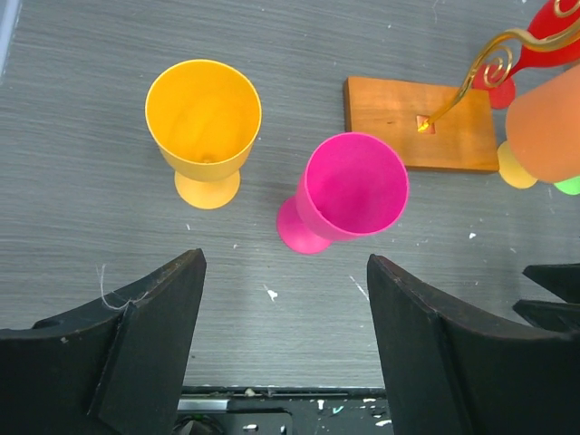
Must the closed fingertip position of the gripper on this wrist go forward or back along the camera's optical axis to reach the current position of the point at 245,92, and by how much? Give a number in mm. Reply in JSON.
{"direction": "forward", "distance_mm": 130}

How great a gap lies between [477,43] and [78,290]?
25.22 inches

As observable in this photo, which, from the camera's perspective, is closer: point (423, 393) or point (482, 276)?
point (423, 393)

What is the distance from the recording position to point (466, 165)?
46.8 cm

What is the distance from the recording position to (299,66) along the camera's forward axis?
0.471 m

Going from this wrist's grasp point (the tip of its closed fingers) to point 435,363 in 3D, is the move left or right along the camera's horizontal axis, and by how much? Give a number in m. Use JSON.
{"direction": "right", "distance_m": 0.035}

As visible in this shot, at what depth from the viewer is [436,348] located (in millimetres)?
80

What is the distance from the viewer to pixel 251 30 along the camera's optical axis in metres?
0.467

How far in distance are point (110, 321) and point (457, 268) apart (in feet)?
1.520

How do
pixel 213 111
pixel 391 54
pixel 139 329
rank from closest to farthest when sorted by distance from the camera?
pixel 139 329 → pixel 213 111 → pixel 391 54

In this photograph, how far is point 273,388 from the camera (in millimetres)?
387

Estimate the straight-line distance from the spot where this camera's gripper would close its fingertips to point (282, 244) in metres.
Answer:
0.271

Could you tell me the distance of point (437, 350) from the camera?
79 mm

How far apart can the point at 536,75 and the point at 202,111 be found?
1.760 feet

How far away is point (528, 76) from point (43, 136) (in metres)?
0.680

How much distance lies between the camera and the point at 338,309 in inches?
16.44

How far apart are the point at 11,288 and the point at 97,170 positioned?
14.6 centimetres

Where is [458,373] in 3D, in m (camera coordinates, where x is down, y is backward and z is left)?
(0.031, -0.070, -0.034)

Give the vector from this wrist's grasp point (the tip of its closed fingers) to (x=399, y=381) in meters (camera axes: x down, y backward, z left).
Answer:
(0.032, 0.043, -0.035)

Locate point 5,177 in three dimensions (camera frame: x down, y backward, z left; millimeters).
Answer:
(-45, -374, 303)

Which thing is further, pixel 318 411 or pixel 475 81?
pixel 475 81

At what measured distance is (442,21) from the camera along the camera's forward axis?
0.536m

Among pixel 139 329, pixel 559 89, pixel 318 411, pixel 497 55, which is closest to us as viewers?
pixel 139 329

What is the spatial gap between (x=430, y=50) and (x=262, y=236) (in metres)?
0.375

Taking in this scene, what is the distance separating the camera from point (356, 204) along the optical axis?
0.349m

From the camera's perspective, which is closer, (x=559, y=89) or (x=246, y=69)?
(x=559, y=89)

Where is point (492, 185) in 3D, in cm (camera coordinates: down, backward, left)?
(-4.8, -49.5, -28.5)
